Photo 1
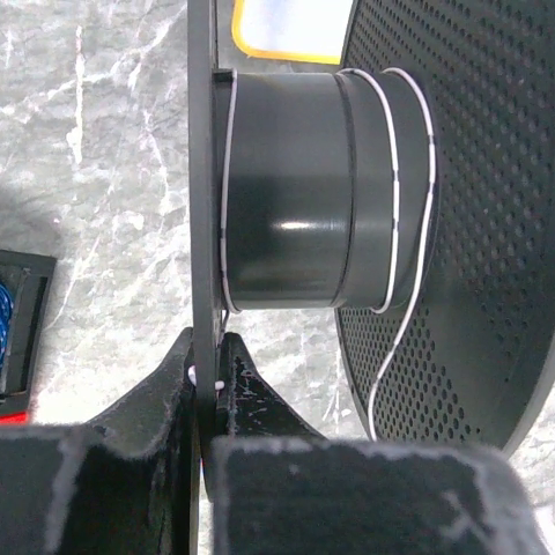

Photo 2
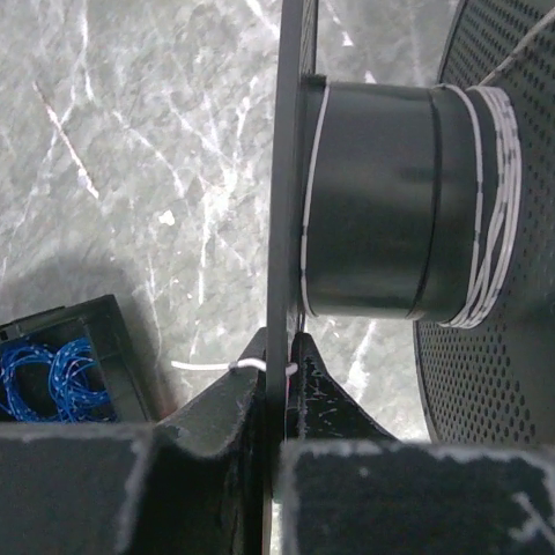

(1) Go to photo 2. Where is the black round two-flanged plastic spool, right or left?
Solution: right
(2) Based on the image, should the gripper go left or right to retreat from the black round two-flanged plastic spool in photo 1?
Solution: left
